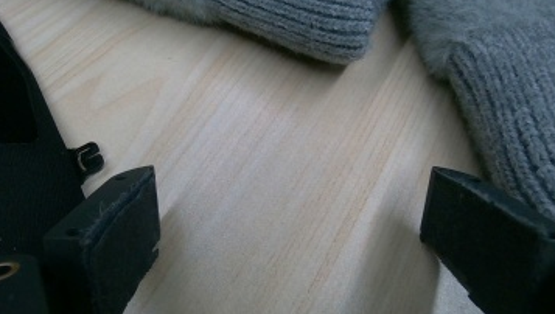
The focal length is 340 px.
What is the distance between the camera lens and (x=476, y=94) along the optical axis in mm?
121

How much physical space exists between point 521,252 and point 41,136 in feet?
0.445

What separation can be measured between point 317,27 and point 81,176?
3.84 inches

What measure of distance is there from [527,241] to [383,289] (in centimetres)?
4.5

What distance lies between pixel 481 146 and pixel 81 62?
15.5cm

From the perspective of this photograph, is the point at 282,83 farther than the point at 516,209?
Yes

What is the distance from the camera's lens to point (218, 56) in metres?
0.138

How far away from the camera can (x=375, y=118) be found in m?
0.127

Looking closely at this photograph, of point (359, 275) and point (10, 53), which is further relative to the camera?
point (10, 53)

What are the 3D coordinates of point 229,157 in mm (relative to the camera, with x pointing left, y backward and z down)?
(17, -116, 0)

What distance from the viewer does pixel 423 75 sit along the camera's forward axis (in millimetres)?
139

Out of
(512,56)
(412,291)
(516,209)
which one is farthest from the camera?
(512,56)

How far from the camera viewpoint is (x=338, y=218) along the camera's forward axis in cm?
10.8

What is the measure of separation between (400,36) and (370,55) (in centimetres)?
1.8

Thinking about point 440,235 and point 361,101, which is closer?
point 440,235

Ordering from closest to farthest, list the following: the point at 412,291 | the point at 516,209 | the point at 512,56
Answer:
the point at 516,209, the point at 412,291, the point at 512,56

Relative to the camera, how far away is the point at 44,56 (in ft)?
0.440

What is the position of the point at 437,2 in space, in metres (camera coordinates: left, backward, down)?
(-0.063, -0.137, -0.061)

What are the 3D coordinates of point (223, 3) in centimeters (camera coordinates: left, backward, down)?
(2.2, -13.5, -6.2)

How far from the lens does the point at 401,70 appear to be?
13.9 cm

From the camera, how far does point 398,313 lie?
0.313ft

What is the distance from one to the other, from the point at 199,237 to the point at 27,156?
63 millimetres

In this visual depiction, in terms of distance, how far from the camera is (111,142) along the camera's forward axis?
0.116 meters
